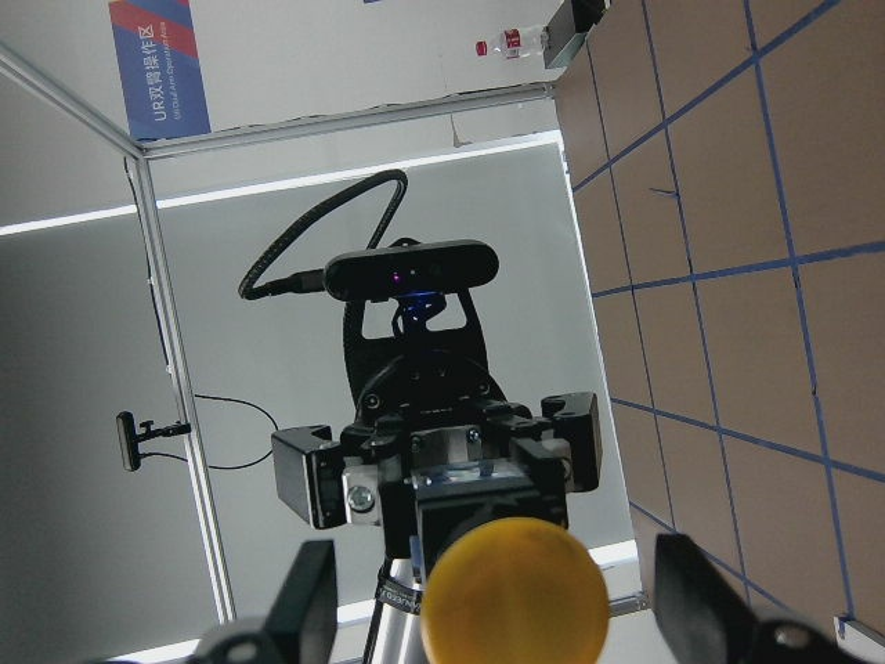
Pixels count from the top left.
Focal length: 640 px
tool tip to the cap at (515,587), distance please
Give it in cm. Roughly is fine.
2
